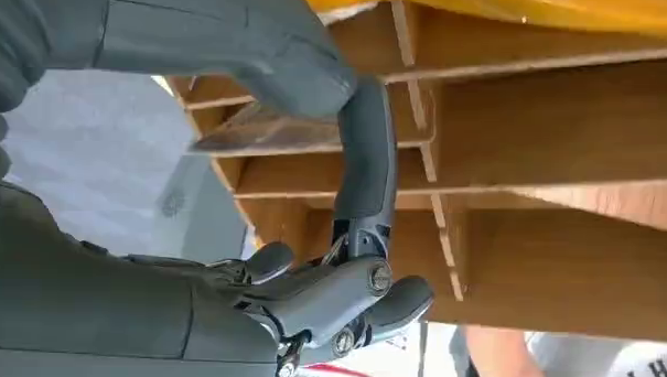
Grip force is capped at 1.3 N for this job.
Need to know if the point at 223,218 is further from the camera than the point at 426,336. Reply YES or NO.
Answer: NO
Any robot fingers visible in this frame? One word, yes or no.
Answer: Yes
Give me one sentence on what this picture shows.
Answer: A grey robotic hand with jointed fingers is in front of a brown wooden unit split into compartments, with something yellow along the top edge.
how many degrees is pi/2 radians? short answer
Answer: 90 degrees
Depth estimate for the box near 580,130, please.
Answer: approx. 0.180 m
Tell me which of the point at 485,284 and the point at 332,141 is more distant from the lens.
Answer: the point at 485,284
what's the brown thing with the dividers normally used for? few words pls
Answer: Storing and sorting items
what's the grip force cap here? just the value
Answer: 1.3 N
